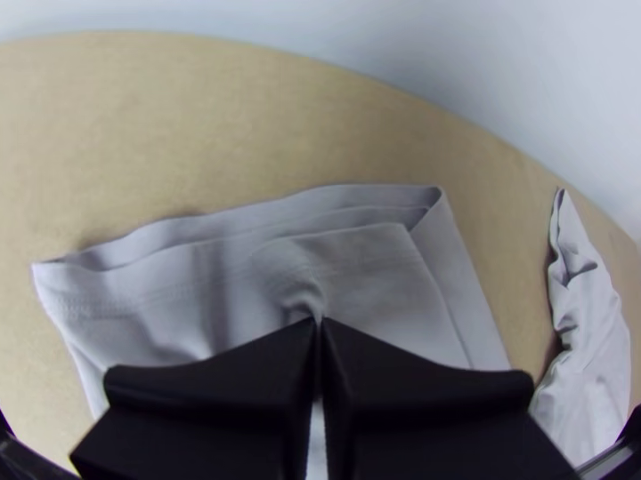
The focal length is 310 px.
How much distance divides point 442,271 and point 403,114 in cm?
10.6

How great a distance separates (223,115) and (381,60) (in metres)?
0.13

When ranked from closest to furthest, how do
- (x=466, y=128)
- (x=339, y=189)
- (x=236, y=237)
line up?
1. (x=236, y=237)
2. (x=339, y=189)
3. (x=466, y=128)

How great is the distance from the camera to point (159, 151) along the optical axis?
0.12 meters

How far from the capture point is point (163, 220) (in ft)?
0.37

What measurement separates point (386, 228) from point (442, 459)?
4.53 inches

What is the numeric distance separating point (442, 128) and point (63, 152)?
0.23 m

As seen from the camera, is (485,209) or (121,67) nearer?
(121,67)

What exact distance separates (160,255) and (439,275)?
131 millimetres

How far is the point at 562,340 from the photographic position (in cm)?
18.6

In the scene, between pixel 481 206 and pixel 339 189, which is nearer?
pixel 339 189

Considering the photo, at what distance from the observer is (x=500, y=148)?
0.738ft

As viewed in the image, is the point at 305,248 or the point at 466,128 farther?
the point at 466,128

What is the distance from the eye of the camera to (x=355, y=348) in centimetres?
6.7

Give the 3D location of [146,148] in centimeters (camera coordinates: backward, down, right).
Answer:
(-12.2, -4.3, -8.1)

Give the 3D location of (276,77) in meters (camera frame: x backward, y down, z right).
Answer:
(-0.160, -0.094, -0.025)

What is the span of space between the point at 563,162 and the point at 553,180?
6.5 cm

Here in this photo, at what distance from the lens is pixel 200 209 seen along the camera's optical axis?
0.407 ft

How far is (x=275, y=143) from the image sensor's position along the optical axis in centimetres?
14.6

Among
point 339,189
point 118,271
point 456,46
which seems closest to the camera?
point 118,271

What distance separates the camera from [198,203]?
0.408 feet

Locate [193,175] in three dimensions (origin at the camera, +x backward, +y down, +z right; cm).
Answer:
(-12.7, -2.9, -5.6)

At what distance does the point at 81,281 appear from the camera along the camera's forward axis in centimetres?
9.0
